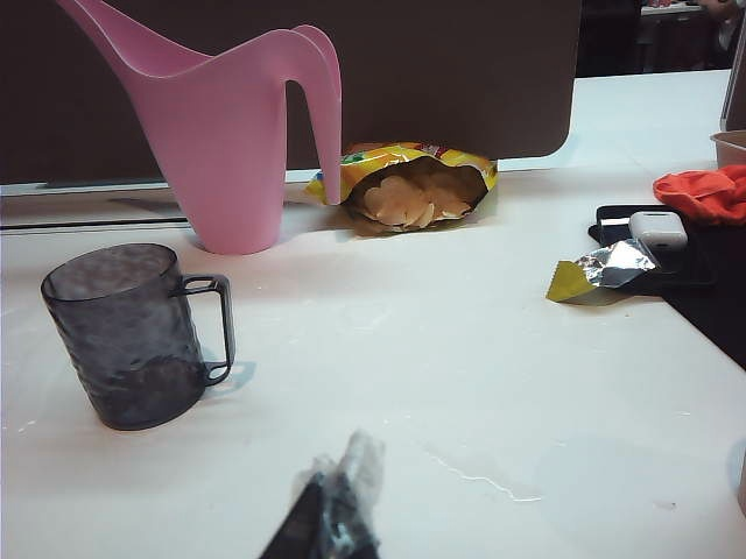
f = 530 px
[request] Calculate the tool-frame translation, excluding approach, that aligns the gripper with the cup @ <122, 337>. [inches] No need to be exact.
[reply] left: 6, then down: 4
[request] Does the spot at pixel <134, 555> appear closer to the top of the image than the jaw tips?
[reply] no
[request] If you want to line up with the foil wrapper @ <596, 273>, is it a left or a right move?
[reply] right
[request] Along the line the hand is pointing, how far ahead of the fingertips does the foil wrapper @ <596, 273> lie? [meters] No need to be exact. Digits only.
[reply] 0.31
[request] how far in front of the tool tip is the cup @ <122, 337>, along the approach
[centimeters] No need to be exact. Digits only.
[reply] 18
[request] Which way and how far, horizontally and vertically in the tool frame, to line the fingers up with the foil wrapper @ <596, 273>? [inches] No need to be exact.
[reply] right: 7, then down: 5
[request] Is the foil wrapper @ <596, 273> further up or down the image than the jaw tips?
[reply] up
